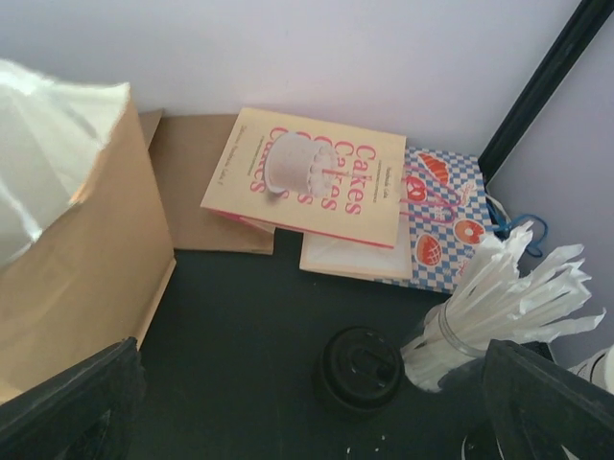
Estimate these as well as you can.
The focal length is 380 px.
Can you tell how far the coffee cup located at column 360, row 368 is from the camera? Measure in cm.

That's 37.1 cm.

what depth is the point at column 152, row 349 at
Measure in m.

Depth: 0.428 m.

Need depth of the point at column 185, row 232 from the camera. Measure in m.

0.519 m, roughly.

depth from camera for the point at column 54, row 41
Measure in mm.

I'd estimate 539 mm.

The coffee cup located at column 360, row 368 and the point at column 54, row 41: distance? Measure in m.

Looks like 0.611 m.

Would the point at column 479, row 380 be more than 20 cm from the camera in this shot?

yes

